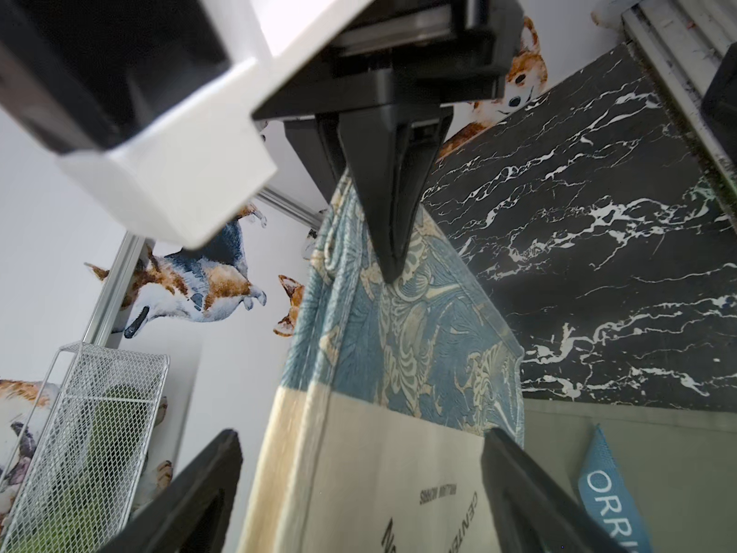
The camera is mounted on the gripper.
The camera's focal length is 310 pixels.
What's the remaining forward stroke to the canvas bag seen at (390, 373)? Answer in a sentence.
Only counting the approach direction, the canvas bag seen at (390, 373) is forward of the fingertip plane by 3.5 centimetres.
Is the canvas bag seen at (390, 373) on the left or right of the gripper as seen in the photo? Answer in a sentence.
The canvas bag seen at (390, 373) is positioned to the gripper's right.
